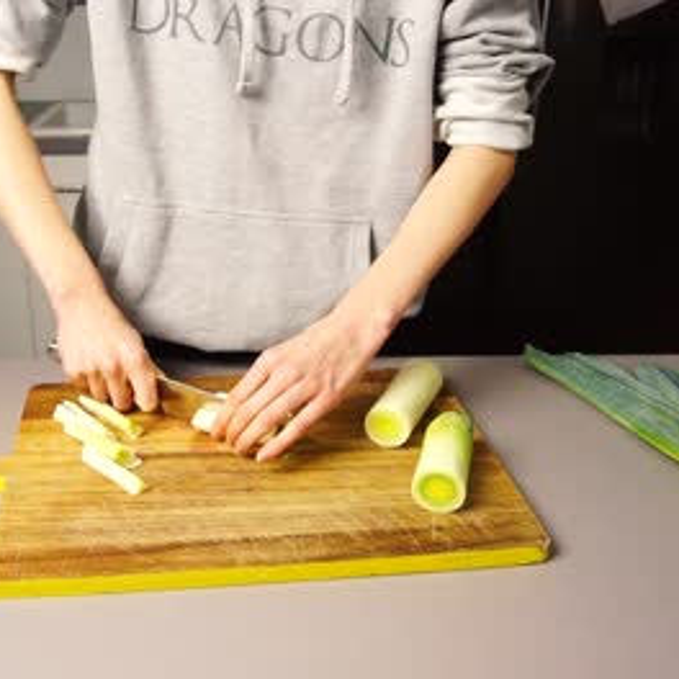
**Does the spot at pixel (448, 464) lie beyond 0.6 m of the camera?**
yes

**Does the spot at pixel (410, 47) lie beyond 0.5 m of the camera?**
yes

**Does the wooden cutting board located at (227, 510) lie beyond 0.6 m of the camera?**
yes

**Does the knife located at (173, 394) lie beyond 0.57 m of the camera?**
yes

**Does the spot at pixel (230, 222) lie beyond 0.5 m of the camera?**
yes

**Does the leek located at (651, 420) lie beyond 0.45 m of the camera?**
yes

